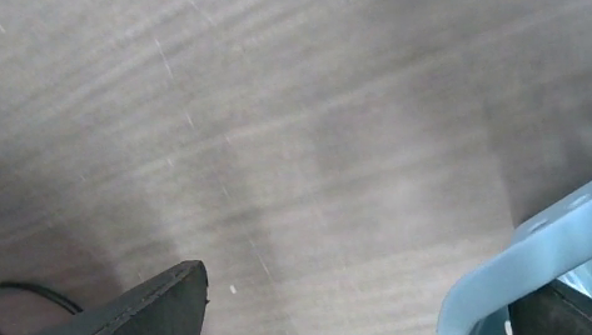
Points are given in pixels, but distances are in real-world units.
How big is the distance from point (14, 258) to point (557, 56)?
0.970 ft

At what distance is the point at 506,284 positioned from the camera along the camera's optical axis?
11.2cm

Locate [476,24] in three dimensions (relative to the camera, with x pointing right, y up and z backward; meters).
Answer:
(0.061, 0.049, -0.181)

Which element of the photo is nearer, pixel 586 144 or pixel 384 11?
pixel 586 144

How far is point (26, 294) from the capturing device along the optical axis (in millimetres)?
321

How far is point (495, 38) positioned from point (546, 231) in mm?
95

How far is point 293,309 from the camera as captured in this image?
0.793ft

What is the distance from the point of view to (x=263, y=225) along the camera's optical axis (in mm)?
238

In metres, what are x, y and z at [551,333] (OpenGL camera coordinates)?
(0.054, -0.035, -0.106)

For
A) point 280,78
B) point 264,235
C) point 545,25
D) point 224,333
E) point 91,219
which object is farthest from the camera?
point 91,219

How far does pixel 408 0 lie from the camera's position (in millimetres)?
190

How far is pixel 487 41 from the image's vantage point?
0.181m

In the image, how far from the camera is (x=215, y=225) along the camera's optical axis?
25.0cm

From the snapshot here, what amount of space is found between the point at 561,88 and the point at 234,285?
6.42 inches

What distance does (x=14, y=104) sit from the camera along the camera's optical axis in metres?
0.288

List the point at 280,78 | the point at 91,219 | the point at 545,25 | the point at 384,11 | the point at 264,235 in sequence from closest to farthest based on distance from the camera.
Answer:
the point at 545,25
the point at 384,11
the point at 280,78
the point at 264,235
the point at 91,219

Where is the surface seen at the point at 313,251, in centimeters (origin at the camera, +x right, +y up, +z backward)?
(0.8, -3.6, -23.0)

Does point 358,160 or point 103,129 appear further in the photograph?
point 103,129

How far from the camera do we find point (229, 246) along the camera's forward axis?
9.82 inches

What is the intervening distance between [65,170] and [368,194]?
0.521 feet

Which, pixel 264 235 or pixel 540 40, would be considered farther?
pixel 264 235

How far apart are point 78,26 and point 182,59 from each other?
0.182 ft

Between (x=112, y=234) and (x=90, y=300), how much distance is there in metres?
0.046
